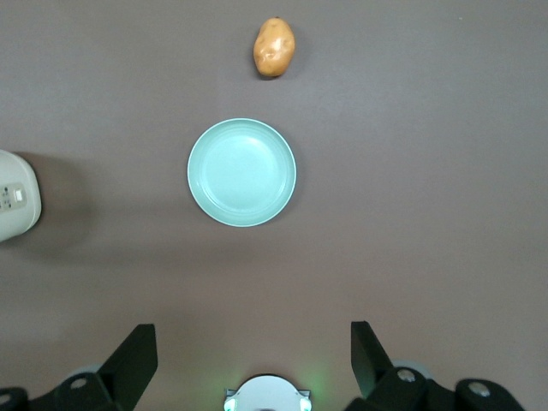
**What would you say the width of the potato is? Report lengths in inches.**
2.5 in

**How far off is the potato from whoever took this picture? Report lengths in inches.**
21.0 in

